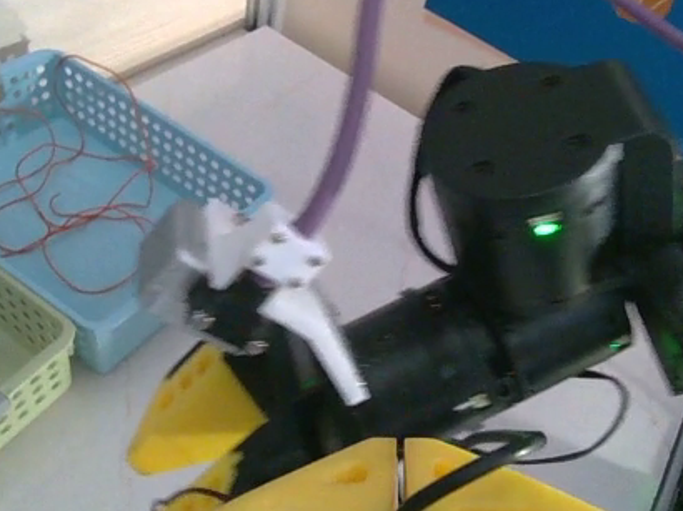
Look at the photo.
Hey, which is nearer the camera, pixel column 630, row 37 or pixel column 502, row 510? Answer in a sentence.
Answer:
Depth-wise, of pixel column 630, row 37 and pixel column 502, row 510, the nearer is pixel column 502, row 510.
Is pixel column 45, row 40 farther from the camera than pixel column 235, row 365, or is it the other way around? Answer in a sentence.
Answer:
Between pixel column 45, row 40 and pixel column 235, row 365, the object deeper in the scene is pixel column 45, row 40.
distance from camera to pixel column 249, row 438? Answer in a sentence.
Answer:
From where the picture was taken, pixel column 249, row 438 is about 8.9 in away.
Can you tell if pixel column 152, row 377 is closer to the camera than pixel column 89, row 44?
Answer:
yep
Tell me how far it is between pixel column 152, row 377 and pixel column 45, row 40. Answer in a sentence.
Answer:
Going straight from pixel column 152, row 377 to pixel column 45, row 40 covers 15.2 in.
